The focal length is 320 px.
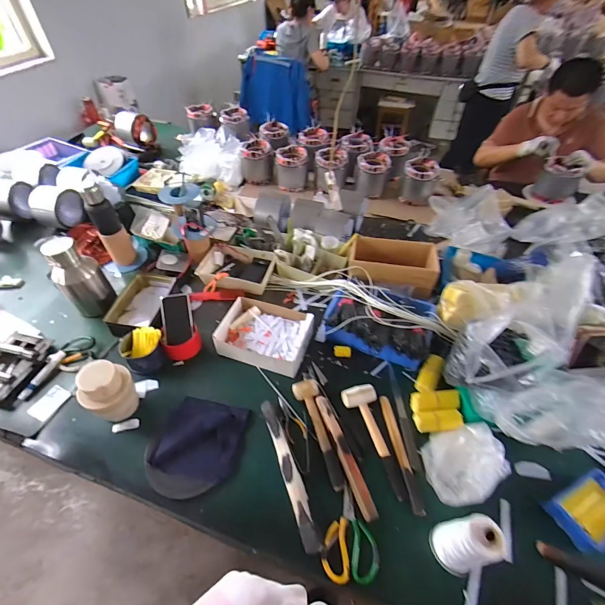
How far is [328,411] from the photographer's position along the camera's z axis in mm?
811

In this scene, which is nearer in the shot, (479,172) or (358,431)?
(358,431)

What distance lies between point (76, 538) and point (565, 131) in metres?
2.897

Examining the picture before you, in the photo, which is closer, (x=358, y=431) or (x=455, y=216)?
(x=358, y=431)

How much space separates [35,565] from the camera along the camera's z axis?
1.205 meters

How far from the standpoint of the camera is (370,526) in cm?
66.6

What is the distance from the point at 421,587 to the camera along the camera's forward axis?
61.5 centimetres

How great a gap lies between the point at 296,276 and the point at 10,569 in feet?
5.006

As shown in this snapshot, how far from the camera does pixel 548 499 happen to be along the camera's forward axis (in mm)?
731

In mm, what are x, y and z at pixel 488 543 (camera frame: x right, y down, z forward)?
(300, 389, 522)

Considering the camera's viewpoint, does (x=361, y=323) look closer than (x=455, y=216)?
Yes

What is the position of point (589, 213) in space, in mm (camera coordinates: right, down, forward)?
(1082, -334, 1223)

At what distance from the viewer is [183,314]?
0.930 meters

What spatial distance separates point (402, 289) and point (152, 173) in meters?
1.278

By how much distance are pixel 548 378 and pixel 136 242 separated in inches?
54.66

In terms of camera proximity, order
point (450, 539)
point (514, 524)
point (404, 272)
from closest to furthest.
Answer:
point (450, 539)
point (514, 524)
point (404, 272)

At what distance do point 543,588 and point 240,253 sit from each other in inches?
45.26

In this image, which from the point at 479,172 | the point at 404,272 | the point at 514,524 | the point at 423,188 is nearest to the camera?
the point at 514,524

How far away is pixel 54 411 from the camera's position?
32.26 inches

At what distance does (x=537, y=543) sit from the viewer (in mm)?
662

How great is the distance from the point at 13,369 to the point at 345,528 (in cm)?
94.6

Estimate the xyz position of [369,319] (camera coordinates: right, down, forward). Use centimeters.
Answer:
(18.5, 4.7, 89.3)

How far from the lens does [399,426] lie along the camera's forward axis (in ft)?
2.635
